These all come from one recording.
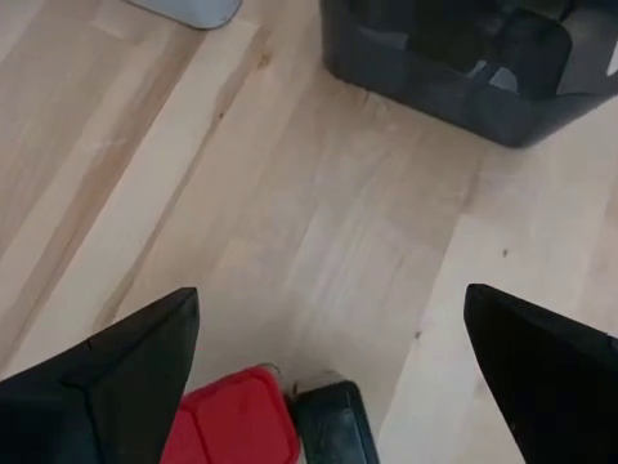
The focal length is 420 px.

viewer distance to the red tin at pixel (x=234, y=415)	18 centimetres
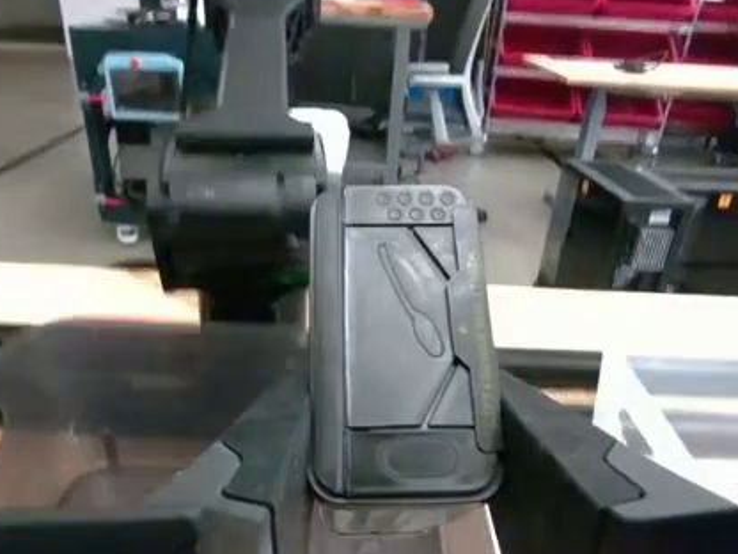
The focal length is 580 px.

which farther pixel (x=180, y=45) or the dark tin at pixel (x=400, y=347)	pixel (x=180, y=45)
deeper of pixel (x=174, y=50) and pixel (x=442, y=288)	pixel (x=174, y=50)
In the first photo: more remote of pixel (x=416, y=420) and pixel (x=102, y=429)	pixel (x=416, y=420)
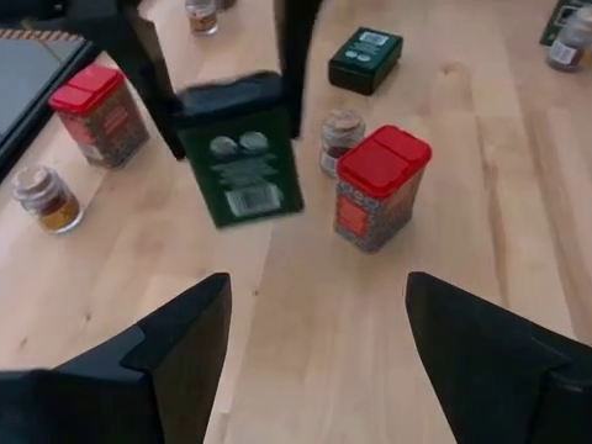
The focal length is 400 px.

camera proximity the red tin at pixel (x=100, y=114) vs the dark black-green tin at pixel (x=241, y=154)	the dark black-green tin
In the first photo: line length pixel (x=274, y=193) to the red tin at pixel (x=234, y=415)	16 centimetres
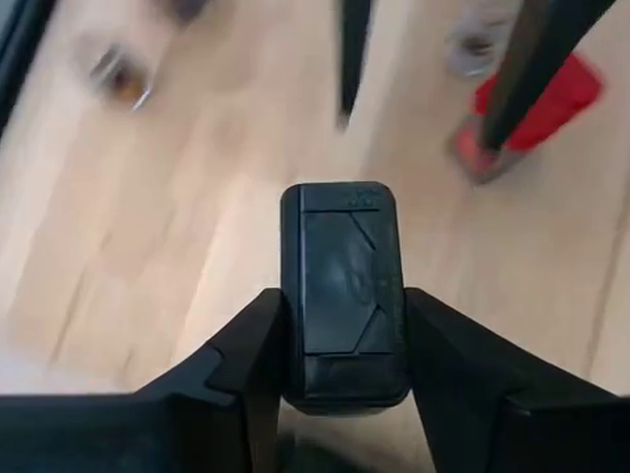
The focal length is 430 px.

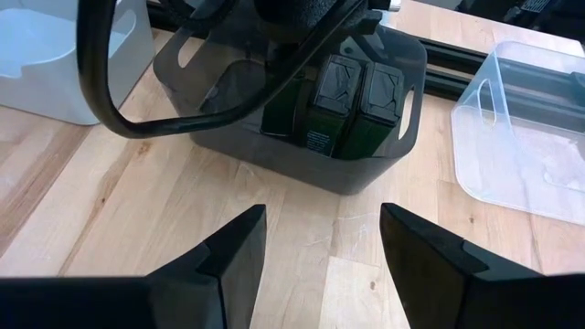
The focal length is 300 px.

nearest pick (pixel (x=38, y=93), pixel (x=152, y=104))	pixel (x=38, y=93)
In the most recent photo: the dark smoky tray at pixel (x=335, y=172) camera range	23 centimetres
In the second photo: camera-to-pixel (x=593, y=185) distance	197 centimetres
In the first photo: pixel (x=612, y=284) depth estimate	29 centimetres
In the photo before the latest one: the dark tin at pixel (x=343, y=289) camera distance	10 centimetres
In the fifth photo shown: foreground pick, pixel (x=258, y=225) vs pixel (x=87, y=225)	pixel (x=258, y=225)
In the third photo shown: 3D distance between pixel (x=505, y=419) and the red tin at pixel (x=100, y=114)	39 centimetres
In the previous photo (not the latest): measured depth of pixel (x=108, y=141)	34 centimetres
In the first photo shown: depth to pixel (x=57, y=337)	27 centimetres
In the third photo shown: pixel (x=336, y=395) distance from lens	27 centimetres
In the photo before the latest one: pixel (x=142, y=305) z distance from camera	32 centimetres
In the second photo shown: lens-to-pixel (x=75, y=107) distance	450 centimetres
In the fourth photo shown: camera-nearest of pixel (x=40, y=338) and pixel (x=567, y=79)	pixel (x=567, y=79)
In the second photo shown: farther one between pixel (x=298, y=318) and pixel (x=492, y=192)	pixel (x=492, y=192)
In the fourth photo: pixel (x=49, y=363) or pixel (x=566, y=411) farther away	pixel (x=49, y=363)
